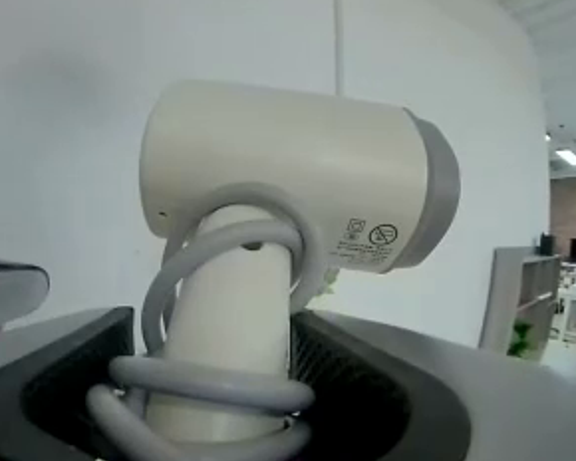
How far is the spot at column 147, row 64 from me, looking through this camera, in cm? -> 56.9 cm.
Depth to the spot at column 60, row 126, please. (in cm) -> 49.2 cm.
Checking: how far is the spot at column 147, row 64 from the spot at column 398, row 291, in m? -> 1.012 m.
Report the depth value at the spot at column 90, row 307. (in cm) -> 57.3 cm.
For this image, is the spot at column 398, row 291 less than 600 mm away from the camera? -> No.
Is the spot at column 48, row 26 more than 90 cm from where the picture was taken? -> No.
